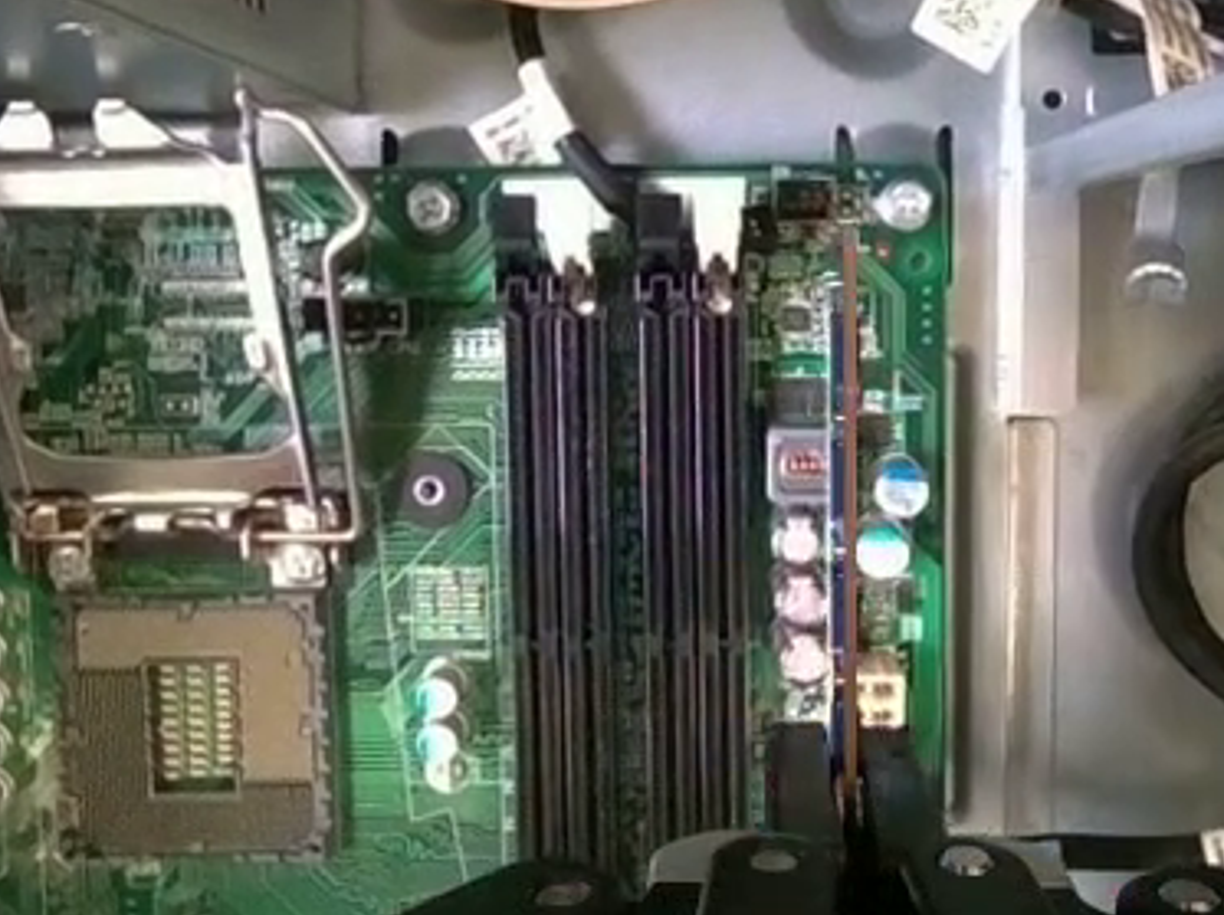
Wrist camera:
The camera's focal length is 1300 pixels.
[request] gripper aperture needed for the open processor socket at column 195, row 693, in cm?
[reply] 4.0 centimetres
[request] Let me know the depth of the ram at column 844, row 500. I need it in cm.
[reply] 19.5 centimetres
